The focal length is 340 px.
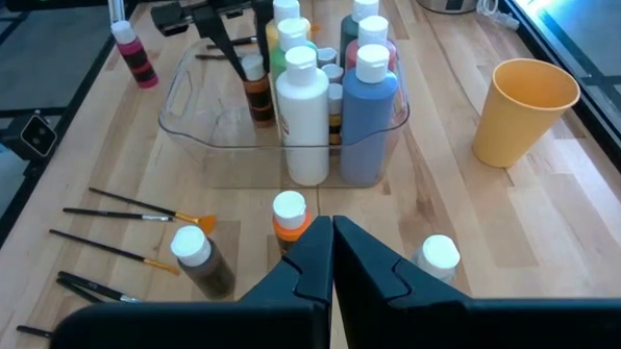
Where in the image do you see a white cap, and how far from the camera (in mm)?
[252,66], 394 mm

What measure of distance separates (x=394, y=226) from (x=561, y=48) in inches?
16.56

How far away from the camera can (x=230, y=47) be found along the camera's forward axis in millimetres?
391

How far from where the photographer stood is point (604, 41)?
6.378 ft

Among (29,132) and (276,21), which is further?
(29,132)

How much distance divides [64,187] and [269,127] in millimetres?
275

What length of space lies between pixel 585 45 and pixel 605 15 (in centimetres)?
40.6

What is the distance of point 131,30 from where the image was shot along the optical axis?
479 mm

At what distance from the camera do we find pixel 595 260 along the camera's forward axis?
339 millimetres

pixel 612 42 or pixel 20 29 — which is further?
pixel 20 29

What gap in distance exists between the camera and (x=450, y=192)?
395 mm

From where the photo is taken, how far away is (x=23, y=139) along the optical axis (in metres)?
0.410

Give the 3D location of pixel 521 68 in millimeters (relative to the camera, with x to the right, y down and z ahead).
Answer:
(233, -117, 371)

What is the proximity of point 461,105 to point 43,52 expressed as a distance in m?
2.588

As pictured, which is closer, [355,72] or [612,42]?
[355,72]

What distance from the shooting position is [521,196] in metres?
0.388

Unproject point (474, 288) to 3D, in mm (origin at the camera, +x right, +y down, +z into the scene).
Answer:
(160, 111, 328)

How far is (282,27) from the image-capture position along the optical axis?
12.41 inches
